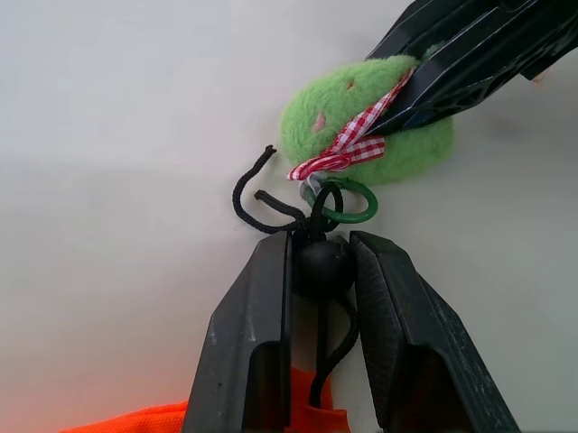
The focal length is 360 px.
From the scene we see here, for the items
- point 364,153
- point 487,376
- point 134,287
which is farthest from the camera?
point 364,153

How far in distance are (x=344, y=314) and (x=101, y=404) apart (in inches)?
2.40

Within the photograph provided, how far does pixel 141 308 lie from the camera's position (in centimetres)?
8.8

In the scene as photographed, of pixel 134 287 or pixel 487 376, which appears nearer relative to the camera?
pixel 487 376

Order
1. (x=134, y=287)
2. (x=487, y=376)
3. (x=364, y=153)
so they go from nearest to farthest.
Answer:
1. (x=487, y=376)
2. (x=134, y=287)
3. (x=364, y=153)

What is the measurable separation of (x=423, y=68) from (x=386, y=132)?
21mm

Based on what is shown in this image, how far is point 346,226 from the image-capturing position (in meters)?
0.112

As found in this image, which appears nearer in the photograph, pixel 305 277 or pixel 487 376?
pixel 487 376

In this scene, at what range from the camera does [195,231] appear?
0.101 meters

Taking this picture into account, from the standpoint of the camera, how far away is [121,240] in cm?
9.5

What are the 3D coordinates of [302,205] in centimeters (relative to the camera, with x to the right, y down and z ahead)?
(0.5, -0.4, 11.2)

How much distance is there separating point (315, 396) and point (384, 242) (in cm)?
4.1

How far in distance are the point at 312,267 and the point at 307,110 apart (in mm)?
51

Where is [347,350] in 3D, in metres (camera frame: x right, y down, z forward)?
(0.015, 0.034, 0.091)

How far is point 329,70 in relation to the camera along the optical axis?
0.466 ft

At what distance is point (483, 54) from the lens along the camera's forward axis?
0.333ft

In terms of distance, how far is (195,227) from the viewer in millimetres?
102

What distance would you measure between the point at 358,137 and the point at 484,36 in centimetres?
4.5

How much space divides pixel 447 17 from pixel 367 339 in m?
0.100

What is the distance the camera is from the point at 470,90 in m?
0.106

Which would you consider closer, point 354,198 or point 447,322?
point 447,322

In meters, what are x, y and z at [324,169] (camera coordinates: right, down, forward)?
(0.011, -0.015, 0.111)

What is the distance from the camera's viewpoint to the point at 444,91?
4.08 inches
